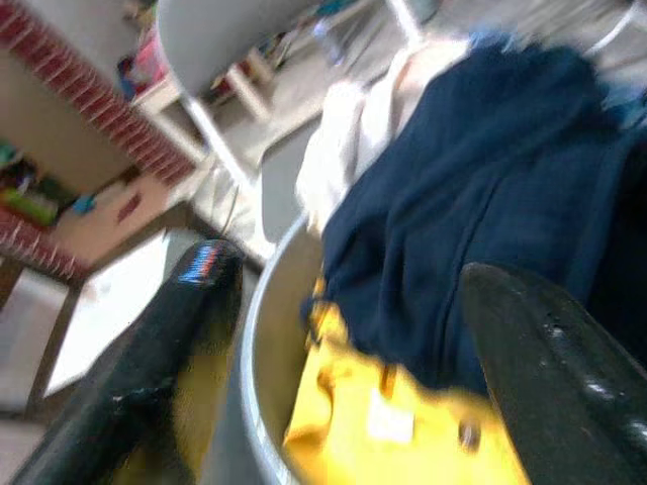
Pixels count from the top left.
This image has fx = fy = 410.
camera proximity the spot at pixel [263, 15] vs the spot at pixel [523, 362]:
The spot at pixel [523, 362]
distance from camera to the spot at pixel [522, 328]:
2.9 inches
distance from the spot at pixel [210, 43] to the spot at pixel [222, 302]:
31.5 inches
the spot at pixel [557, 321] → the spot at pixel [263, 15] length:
31.8 inches
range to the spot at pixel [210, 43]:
29.5 inches
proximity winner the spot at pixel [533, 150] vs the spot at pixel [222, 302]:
The spot at pixel [222, 302]
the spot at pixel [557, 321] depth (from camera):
2.7 inches
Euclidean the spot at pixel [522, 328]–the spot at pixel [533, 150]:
5.1 inches
